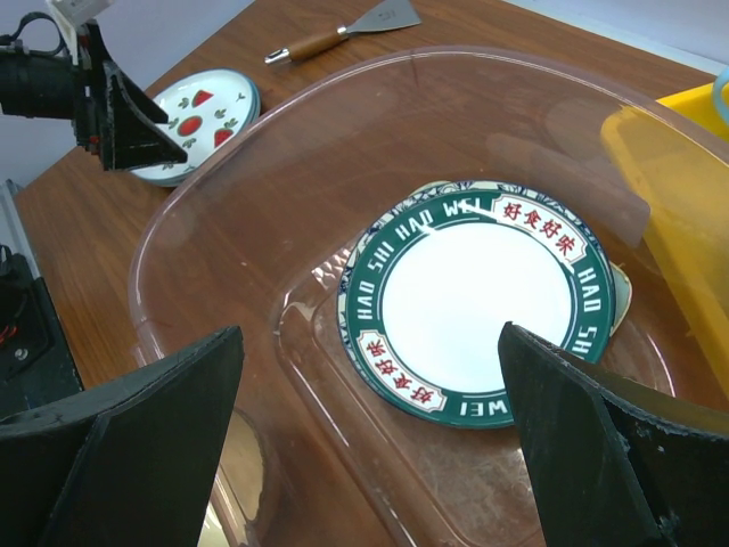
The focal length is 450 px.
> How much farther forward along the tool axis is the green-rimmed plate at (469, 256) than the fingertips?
174 mm
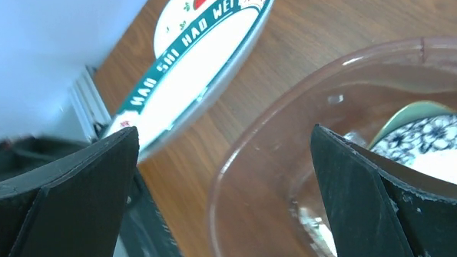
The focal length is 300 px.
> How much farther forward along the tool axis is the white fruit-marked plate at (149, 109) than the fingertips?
77 mm
